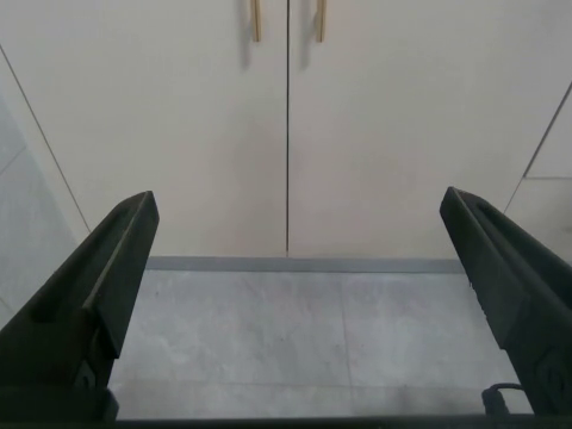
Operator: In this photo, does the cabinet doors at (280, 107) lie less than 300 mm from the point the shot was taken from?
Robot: no
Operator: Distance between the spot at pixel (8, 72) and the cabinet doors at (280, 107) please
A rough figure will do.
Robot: Looks like 402 mm.
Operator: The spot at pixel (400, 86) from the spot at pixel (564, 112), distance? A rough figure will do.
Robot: That's roughly 256 mm.
